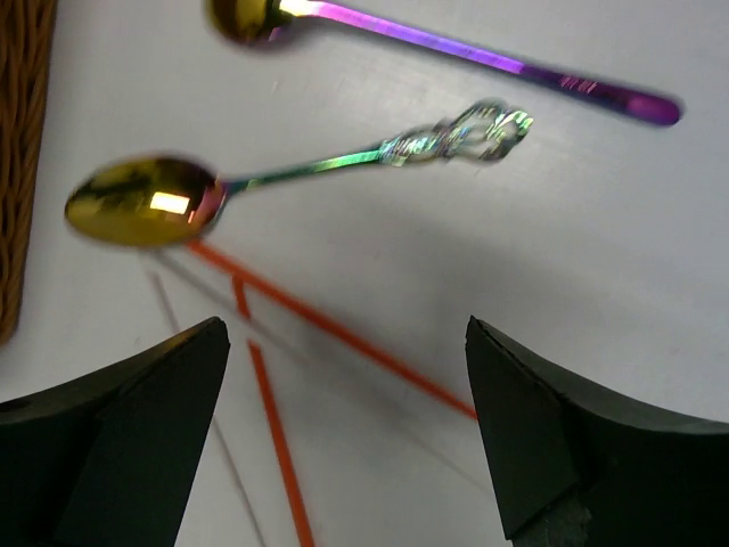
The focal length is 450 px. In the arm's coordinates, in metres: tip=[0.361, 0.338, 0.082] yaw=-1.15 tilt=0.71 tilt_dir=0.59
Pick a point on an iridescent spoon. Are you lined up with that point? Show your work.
Iridescent spoon: at (155, 199)
Spot straight below the gripper: (372, 288)
Offset right in the image ≈ -0.093 m
Offset up in the image ≈ 0.042 m
Image right, in the arm's axes = (cos(yaw), sin(yaw)) = (cos(-1.15), sin(-1.15)) = (0.408, -0.913)
Image up, in the arm's axes = (-sin(yaw), cos(yaw)) = (0.913, 0.408)
Move = offset right * image right + offset up * image up = -0.093 * (0.408, -0.913) + 0.042 * (0.913, 0.408) = (0.000, 0.102) m
New position = tip + move = (0.361, 0.338) + (0.000, 0.102) = (0.361, 0.440) m
Distance to move = sqrt(0.000^2 + 0.102^2) = 0.102 m
Lined up (within 0.02 m)? 0.102 >= 0.02, so no
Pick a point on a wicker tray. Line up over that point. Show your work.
Wicker tray: at (26, 19)
Spot straight below the gripper: (372, 288)
Offset right in the image ≈ -0.149 m
Offset up in the image ≈ 0.118 m
Image right, in the arm's axes = (cos(yaw), sin(yaw)) = (cos(-1.15), sin(-1.15)) = (0.408, -0.913)
Image up, in the arm's axes = (-sin(yaw), cos(yaw)) = (0.913, 0.408)
Move = offset right * image right + offset up * image up = -0.149 * (0.408, -0.913) + 0.118 * (0.913, 0.408) = (0.047, 0.184) m
New position = tip + move = (0.361, 0.338) + (0.047, 0.184) = (0.408, 0.522) m
Distance to move = sqrt(0.047^2 + 0.184^2) = 0.190 m
Lined up already (within 0.02 m)? 0.190 >= 0.02, so no
